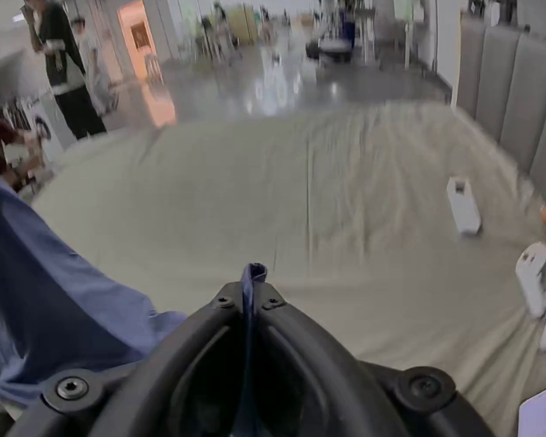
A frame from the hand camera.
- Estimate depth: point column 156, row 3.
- Somewhere near 4504 mm.
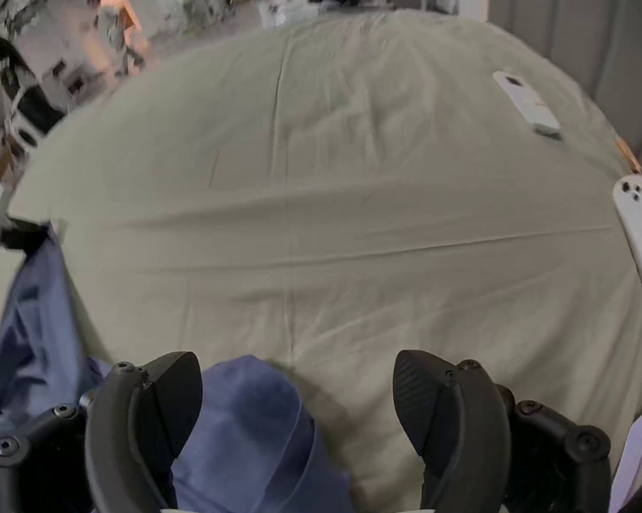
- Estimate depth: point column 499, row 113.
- Somewhere near 209 mm.
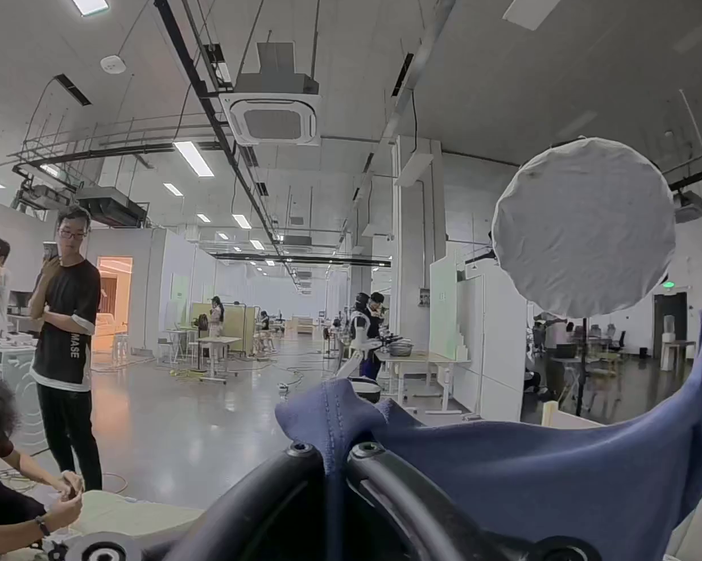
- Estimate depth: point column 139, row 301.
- Somewhere near 6168 mm.
